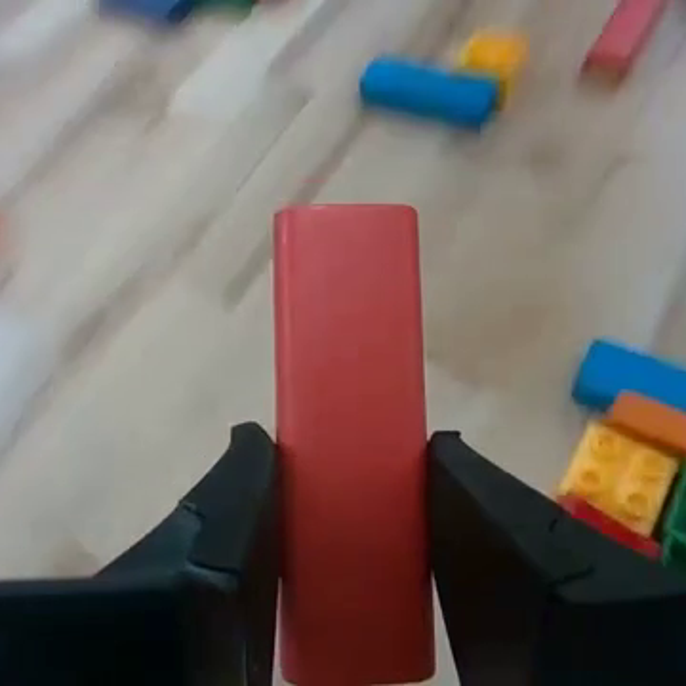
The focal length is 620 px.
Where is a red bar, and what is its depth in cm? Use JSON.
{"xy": [349, 345], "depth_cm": 9.9}
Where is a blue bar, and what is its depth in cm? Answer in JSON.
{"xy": [616, 368], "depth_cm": 24.6}
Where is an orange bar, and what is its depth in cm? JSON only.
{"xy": [681, 431], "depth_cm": 22.3}
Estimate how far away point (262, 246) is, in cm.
32.3
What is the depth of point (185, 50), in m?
0.422
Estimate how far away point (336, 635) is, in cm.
9.3
